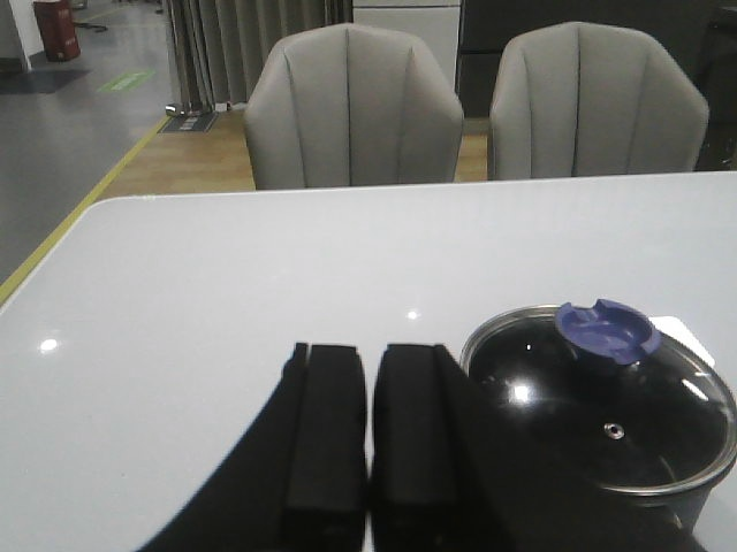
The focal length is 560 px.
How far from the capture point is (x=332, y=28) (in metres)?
1.32

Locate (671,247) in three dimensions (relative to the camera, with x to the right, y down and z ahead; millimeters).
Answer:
(377, -3, 710)

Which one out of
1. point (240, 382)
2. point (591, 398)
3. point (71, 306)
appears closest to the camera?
point (591, 398)

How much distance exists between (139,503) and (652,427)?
345 millimetres

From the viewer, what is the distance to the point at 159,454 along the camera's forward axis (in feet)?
1.45

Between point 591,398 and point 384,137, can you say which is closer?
point 591,398

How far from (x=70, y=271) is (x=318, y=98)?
767 millimetres

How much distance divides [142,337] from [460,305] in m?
0.33

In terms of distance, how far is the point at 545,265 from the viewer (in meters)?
0.68

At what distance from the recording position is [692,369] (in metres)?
0.38

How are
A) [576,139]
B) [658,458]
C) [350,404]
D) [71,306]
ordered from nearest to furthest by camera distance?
1. [350,404]
2. [658,458]
3. [71,306]
4. [576,139]

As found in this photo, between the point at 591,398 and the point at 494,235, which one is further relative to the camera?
the point at 494,235

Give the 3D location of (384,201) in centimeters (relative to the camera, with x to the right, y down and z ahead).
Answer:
(2.2, -7.3, 84.2)

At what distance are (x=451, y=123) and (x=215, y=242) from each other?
0.68 metres

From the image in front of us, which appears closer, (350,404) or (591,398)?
(350,404)

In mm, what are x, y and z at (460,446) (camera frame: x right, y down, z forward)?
(14, 30, 85)

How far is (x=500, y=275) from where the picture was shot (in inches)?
25.97

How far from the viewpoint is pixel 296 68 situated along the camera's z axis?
1.27 metres

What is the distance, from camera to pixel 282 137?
49.57 inches

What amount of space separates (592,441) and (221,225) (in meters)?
0.57

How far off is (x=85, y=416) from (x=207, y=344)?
0.401 feet

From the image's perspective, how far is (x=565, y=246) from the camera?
0.72 meters

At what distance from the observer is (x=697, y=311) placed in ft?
1.95
